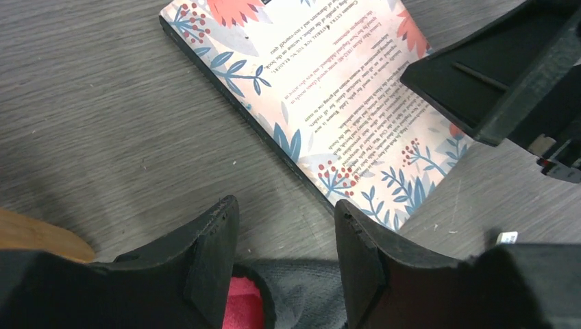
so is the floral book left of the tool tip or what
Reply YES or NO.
NO.

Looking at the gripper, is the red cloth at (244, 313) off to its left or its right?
Left.

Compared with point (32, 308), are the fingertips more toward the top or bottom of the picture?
Top.

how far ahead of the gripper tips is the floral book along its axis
8.4 cm.

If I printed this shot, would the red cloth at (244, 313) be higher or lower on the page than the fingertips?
Lower.

